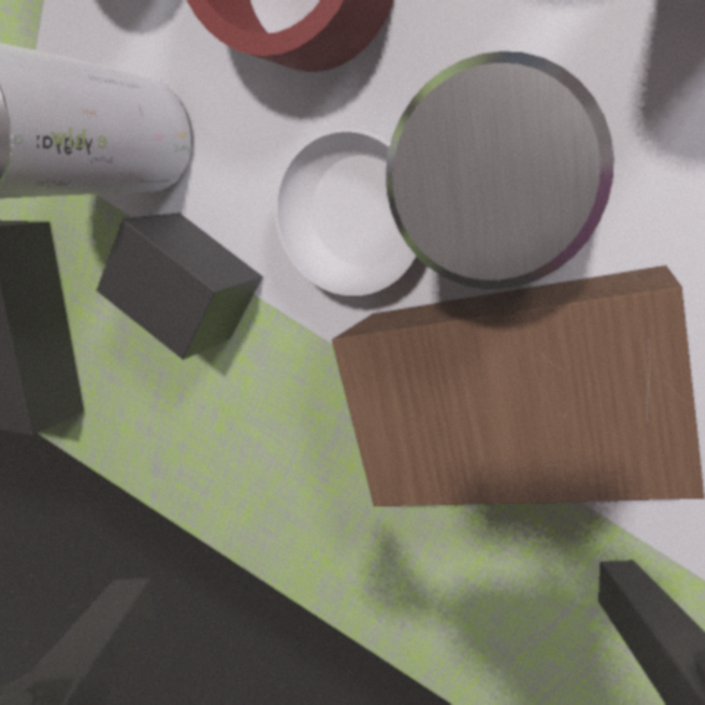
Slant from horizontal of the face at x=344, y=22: 90°
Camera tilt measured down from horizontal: 61°
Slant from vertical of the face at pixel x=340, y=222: 90°
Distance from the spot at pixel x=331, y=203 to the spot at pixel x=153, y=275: 11cm
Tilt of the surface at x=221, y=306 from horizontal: 90°
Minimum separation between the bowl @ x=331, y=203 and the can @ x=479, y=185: 1cm
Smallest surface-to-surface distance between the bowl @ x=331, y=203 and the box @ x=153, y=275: 4cm
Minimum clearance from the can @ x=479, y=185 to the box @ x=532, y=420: 2cm
